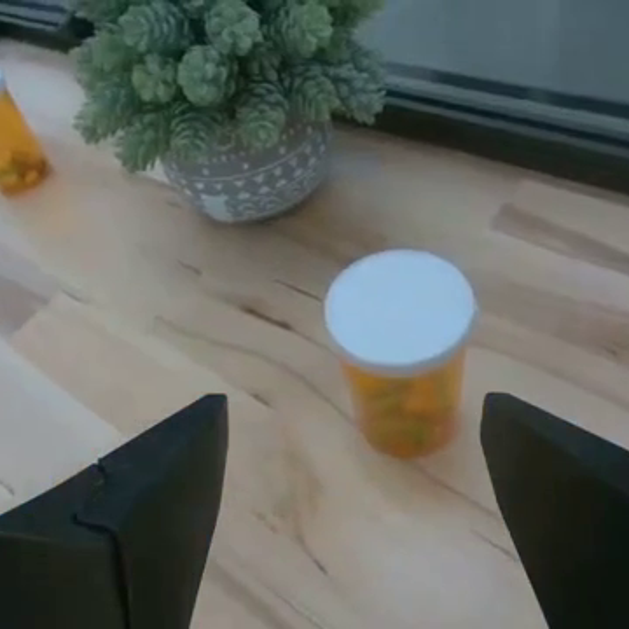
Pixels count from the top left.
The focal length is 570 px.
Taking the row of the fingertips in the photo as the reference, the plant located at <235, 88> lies above it.
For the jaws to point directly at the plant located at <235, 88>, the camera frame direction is up.
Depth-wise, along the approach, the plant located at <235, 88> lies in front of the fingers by 14.8 cm.
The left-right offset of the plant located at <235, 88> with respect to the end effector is 3.8 cm left.
